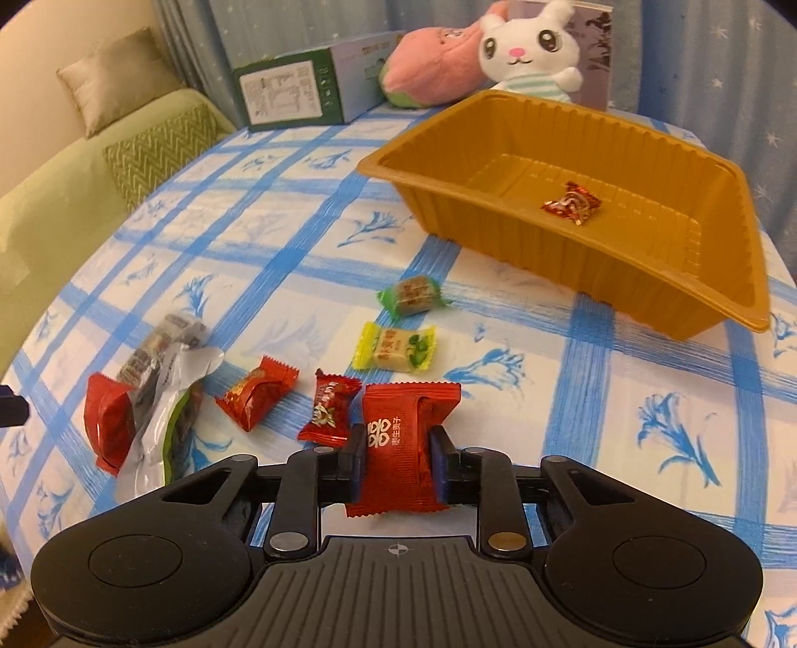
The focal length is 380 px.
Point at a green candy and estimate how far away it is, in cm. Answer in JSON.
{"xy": [411, 294], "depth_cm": 22.4}
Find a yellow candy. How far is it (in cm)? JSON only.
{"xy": [396, 345], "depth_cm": 20.5}
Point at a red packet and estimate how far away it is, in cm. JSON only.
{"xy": [107, 424], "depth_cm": 17.0}
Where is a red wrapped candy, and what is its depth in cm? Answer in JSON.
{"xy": [399, 444], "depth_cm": 13.0}
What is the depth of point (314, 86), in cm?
43.5
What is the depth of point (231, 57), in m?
0.943
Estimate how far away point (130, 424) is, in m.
0.184
